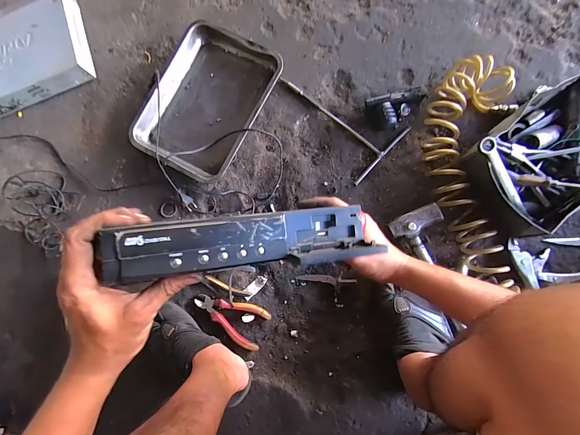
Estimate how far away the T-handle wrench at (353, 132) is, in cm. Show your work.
Edge pixels: (279, 78), (410, 129)
Physical size parallel to the image plane: about 33.1 cm
Size in pixels = sqrt((410 - 279)^2 + (129 - 78)^2) = 141 px
Focal length: about 280 px
Depth = focal length * physical size / size in pixels = 280 * 33.1 / 141 = 65.7 cm
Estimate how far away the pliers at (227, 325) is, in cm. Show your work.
Edge pixels: (201, 294), (268, 319)
Physical size parallel to the image plane: about 16.4 cm
Size in pixels = sqrt((268 - 201)^2 + (319 - 294)^2) = 72 px
Depth = focal length * physical size / size in pixels = 280 * 16.4 / 72 = 63.8 cm
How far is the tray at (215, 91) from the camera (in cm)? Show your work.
Edge pixels: (240, 36), (167, 165)
Physical size parallel to the image plane: about 36.3 cm
Size in pixels = sqrt((240 - 167)^2 + (165 - 36)^2) = 148 px
Depth = focal length * physical size / size in pixels = 280 * 36.3 / 148 = 68.7 cm
